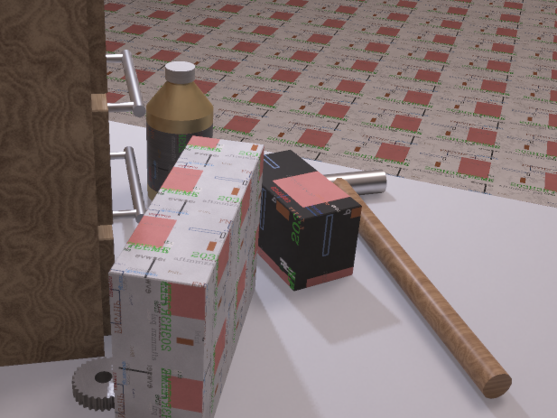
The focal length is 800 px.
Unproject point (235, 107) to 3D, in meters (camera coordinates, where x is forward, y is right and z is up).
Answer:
(2.929, -0.158, 0.370)

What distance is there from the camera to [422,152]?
2701 millimetres

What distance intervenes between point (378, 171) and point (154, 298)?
45.8 cm

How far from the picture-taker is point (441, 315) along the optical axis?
26.63 inches

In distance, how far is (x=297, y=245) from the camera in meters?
0.707

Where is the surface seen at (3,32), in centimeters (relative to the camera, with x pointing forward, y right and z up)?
(49.1, -17.1, 10.9)

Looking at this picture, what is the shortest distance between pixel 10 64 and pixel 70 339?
226 millimetres

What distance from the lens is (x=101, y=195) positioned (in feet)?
1.896

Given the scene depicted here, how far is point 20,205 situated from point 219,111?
236.5 cm

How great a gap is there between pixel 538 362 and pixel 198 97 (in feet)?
1.327

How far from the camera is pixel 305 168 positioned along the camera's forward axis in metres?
0.779

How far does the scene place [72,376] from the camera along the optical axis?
595 millimetres

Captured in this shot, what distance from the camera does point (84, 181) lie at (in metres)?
0.555

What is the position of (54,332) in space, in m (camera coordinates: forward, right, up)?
(0.612, -0.173, -0.096)

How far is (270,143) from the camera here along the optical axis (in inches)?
105.73

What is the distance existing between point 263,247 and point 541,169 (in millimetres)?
2074

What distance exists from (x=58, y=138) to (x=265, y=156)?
0.294 metres

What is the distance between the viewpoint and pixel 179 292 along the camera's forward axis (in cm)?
48.5
